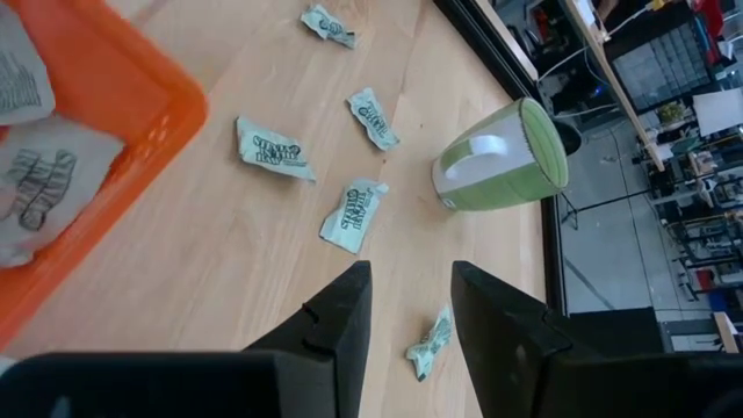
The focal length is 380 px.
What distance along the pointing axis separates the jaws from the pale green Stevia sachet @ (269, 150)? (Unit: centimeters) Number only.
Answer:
14.5
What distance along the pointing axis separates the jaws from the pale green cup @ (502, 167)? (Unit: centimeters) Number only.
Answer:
20.3
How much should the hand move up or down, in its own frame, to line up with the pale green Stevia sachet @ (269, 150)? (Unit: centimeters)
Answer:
0.9 up
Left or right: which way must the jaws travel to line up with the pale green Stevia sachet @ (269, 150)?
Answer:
left
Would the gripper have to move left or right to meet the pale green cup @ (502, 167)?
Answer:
right
